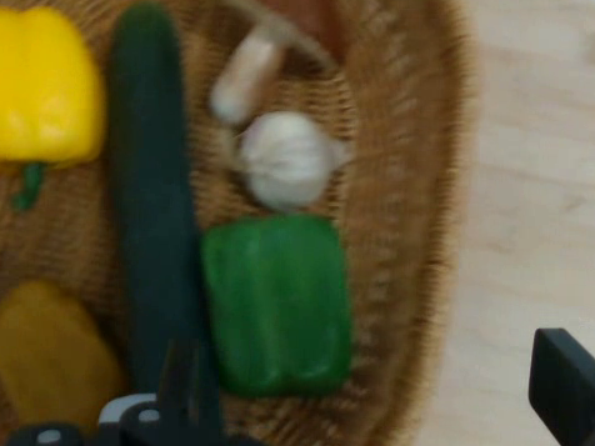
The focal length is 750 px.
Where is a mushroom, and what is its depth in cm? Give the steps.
Position in the image: (293, 9)
Edges: (238, 47), (344, 47)
Size in pixels = 344 − 238 = 106 px
Actual size ≈ 5.4 cm
Distance = focal length × actual size / size in pixels = 750 × 5.4 / 106 = 38.2 cm
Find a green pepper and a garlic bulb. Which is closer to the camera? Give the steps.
Green pepper: at (276, 269), depth ≈ 32.3 cm
Garlic bulb: at (290, 159), depth ≈ 35.9 cm
Compare the depths: 32.3 < 35.9
Answer: green pepper
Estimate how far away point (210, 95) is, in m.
0.41
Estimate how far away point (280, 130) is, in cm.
36.2
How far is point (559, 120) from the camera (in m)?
0.42
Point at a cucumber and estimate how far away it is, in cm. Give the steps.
Position in the image: (148, 143)
Edges: (116, 220), (194, 211)
Size in pixels = √((194 − 116)² + (220 − 211)²) = 79 px
Actual size ≈ 3.6 cm
Distance = focal length × actual size / size in pixels = 750 × 3.6 / 79 = 34.2 cm
